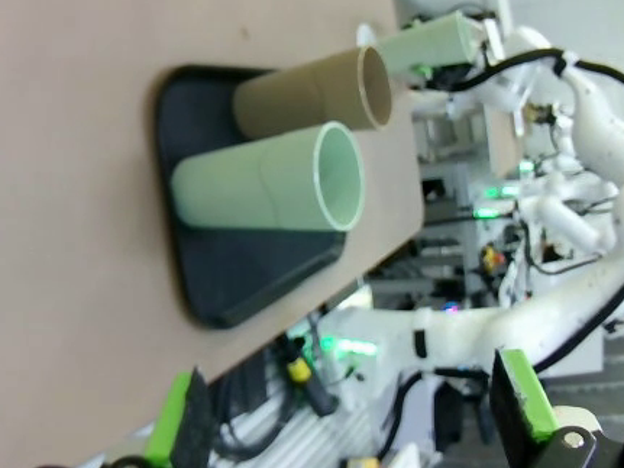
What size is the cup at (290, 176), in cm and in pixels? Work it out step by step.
True size ≈ 17.0 cm
Edge pixels: (173, 176), (362, 176)
Size in pixels = 362 − 173 = 189 px
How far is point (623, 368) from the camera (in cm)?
442.5
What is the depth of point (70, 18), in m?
0.39
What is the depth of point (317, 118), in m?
0.52
